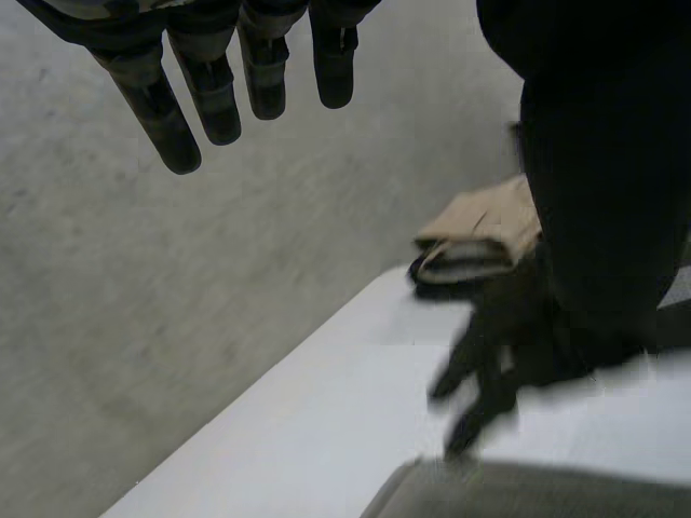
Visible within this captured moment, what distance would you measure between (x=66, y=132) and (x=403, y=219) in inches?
29.58

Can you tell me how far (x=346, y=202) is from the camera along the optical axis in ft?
3.204

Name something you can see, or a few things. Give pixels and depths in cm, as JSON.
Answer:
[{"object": "folded tan garment", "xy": [485, 220], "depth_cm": 59.2}]

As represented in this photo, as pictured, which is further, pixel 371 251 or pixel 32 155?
pixel 371 251

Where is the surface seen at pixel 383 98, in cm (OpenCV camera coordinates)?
(9.9, -43.8, 112.9)

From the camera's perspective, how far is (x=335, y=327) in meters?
0.819

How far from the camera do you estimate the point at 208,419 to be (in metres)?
0.686

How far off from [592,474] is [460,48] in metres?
1.493

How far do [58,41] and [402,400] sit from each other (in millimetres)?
703

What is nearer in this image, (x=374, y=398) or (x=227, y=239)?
(x=374, y=398)

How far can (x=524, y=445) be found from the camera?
346 millimetres

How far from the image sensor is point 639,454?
0.961 ft

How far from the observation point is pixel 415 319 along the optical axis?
670 millimetres

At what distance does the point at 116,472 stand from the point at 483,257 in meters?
0.595

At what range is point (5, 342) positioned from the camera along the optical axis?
1.736 feet

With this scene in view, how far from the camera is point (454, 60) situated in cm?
142.1

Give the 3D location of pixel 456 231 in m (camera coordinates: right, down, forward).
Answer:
(0.159, -0.045, 0.615)

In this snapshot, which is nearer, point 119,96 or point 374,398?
point 374,398
